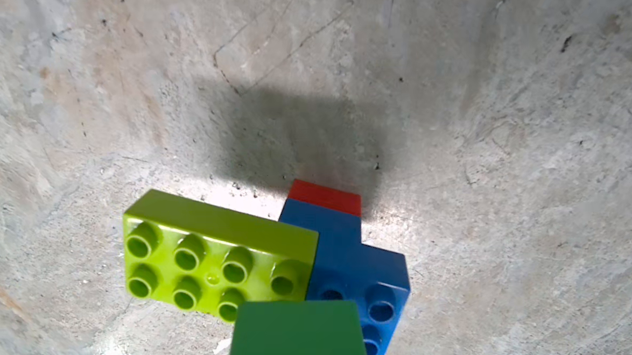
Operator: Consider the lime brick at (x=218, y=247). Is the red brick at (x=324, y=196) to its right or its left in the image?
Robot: right
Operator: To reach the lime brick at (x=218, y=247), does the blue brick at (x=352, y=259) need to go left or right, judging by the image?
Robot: left
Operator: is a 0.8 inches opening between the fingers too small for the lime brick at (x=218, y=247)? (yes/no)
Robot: yes
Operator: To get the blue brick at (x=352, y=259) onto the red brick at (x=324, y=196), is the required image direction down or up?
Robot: up
